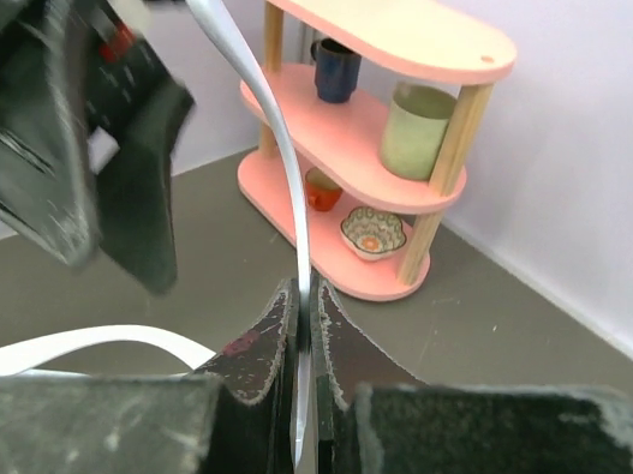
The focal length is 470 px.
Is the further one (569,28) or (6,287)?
(6,287)

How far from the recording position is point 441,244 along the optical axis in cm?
80.0

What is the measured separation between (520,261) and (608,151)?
232mm

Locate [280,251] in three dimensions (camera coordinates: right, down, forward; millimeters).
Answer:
(-56, 22, 741)

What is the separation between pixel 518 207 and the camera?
754mm

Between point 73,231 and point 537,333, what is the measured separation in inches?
26.46

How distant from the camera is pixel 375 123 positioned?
67.6 centimetres

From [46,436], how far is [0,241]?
2.629 ft

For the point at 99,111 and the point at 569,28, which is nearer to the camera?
the point at 99,111

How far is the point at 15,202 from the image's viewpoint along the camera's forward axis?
171 mm

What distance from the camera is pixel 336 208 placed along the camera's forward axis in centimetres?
77.6

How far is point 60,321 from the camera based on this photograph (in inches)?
24.03

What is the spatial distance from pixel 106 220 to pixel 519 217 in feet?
2.217

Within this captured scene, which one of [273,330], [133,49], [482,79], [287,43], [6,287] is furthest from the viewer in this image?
[287,43]

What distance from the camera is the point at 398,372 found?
81mm

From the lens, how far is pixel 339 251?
2.343ft

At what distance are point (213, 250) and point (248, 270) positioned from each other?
68mm

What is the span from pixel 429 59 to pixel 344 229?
0.310 m

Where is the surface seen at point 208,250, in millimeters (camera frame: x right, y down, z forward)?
(-166, 20, 726)

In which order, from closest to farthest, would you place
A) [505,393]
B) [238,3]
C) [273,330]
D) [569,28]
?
[505,393] < [273,330] < [569,28] < [238,3]

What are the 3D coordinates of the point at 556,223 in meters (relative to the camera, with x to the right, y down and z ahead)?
(0.368, -0.020, 0.715)

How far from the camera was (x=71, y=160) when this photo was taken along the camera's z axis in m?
0.172

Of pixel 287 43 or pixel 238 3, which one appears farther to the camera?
pixel 287 43
